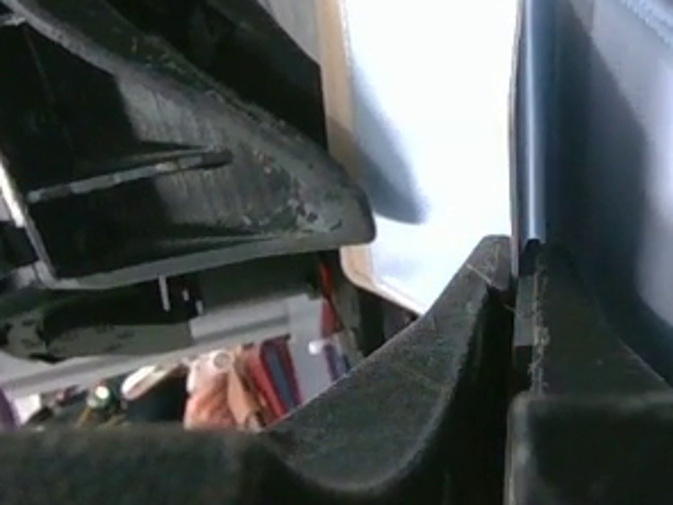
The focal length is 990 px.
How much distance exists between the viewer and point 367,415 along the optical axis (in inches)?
3.33

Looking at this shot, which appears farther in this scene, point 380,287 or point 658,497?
point 380,287

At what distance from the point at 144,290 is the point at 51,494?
428 mm

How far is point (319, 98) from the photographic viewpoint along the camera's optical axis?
0.773 ft

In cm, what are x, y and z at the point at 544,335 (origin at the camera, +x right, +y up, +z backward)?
(2.1, -0.9, -10.1)

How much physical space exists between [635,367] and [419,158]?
4.26 inches

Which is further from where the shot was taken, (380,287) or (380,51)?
(380,287)

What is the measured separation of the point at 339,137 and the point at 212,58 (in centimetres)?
4.6

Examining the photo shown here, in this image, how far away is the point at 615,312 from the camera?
0.136 meters

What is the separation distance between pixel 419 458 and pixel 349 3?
137mm

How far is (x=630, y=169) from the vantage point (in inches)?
4.91

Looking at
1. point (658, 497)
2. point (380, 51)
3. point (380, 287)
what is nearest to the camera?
point (658, 497)

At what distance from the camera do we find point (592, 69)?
131mm

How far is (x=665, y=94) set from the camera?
0.367 feet

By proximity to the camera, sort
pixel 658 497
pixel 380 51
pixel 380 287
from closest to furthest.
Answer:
pixel 658 497 → pixel 380 51 → pixel 380 287

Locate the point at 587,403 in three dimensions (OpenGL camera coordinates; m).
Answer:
(0.009, -0.005, -0.034)

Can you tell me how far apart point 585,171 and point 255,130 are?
95mm

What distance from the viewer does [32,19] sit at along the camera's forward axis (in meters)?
0.219

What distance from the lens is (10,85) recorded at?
236mm

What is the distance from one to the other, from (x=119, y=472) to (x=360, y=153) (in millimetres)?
181

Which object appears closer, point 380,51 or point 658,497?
point 658,497

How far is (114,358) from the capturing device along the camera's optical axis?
0.461 metres

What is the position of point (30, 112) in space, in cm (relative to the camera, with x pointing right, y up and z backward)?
(-6.6, 3.2, -23.8)
